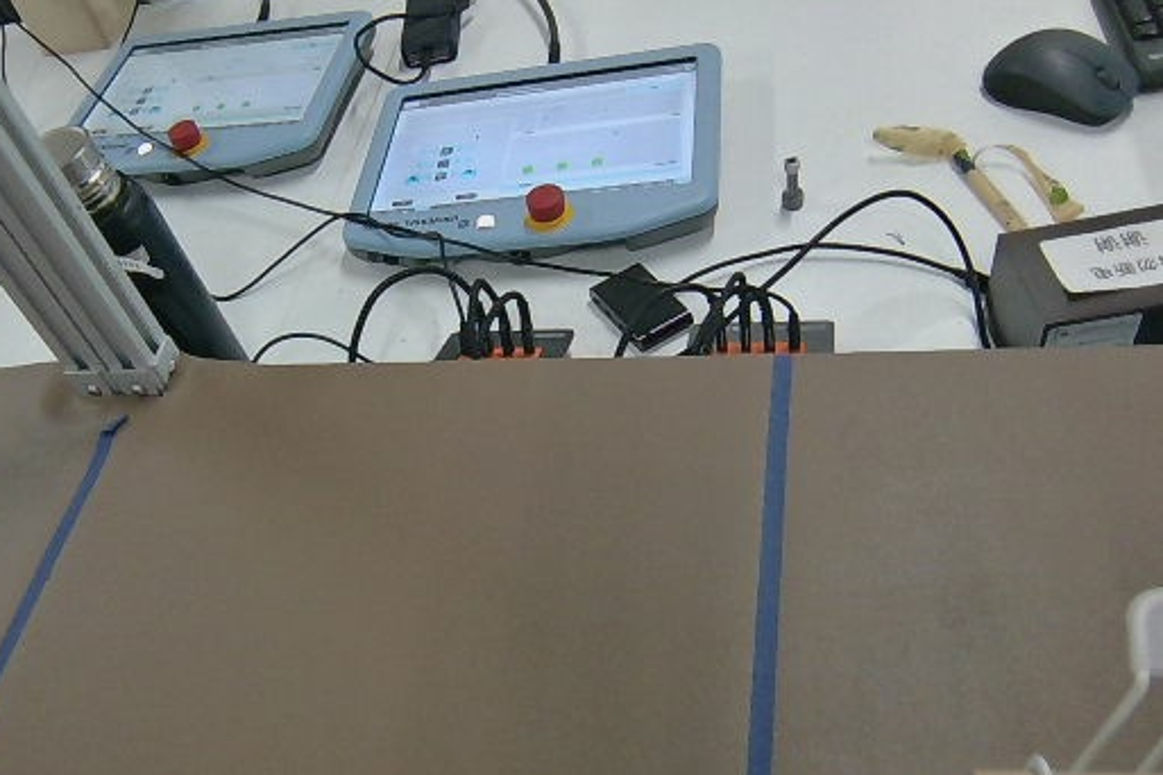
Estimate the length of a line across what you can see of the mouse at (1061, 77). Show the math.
Real span ~ 6.3 cm
Opposite edges: (1053, 114), (1072, 33)
Span in the image = sqrt((1072 - 1053)**2 + (114 - 33)**2) = 83 px
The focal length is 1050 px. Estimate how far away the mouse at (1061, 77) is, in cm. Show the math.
Depth = focal length * real span / span in the image = 1050 * 6.3 / 83 = 79.7 cm
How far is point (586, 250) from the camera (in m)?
0.799
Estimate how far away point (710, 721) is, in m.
0.454
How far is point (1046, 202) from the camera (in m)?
0.725
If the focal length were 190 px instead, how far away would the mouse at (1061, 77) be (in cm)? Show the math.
Depth = focal length * real span / span in the image = 190 * 6.3 / 83 = 14.4 cm
